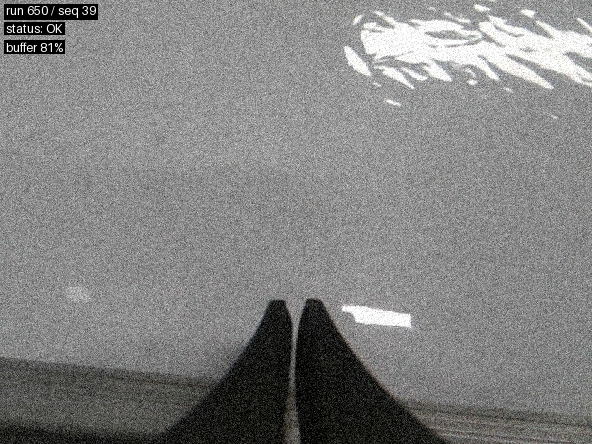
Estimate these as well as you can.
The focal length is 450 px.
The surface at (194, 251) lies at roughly 154 mm from the camera.
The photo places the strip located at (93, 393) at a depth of 143 mm.
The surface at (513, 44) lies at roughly 164 mm from the camera.
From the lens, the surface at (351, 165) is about 154 mm away.
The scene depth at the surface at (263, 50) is 161 mm.
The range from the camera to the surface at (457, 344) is 146 mm.
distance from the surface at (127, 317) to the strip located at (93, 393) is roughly 24 mm
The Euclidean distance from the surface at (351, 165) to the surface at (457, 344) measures 67 mm.
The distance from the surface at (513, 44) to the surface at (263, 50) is 89 mm.
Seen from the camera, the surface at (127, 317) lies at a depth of 152 mm.
